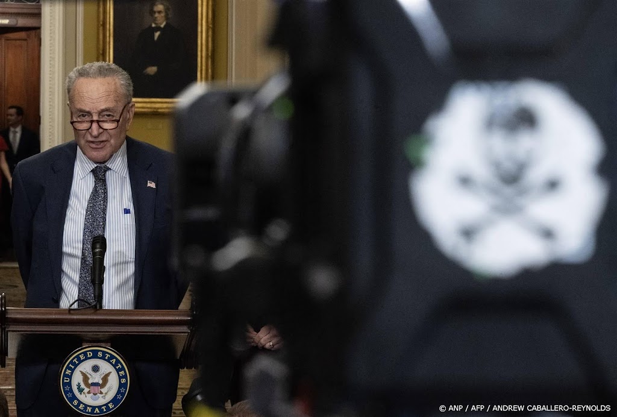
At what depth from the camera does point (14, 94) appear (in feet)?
61.7

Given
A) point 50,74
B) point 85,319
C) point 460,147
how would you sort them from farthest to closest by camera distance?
point 50,74
point 85,319
point 460,147

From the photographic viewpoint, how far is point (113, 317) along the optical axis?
13.7 feet

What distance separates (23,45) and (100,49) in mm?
3522

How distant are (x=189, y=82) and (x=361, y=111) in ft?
47.4

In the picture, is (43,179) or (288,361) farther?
(43,179)

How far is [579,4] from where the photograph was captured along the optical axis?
3.13ft

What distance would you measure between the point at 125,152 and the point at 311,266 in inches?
139

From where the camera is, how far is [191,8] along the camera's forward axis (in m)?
15.4

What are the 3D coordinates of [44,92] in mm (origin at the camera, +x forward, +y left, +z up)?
(15547, 2216, 975)

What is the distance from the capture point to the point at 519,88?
936mm

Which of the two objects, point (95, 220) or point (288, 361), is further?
point (95, 220)

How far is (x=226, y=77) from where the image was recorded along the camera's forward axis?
15.0 metres

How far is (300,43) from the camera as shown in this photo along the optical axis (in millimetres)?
952

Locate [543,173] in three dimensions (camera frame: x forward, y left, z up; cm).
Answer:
(94, -12, 2)

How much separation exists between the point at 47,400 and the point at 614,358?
347cm

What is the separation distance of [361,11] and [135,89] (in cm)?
1437

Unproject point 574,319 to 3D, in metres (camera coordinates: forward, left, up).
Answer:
(0.96, -0.14, -0.06)

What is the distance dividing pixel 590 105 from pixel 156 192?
3.49 metres

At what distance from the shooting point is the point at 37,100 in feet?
61.0

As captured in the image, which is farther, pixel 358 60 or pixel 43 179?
pixel 43 179

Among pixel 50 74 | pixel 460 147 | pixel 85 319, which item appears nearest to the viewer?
pixel 460 147

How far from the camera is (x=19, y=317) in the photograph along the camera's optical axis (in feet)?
13.6
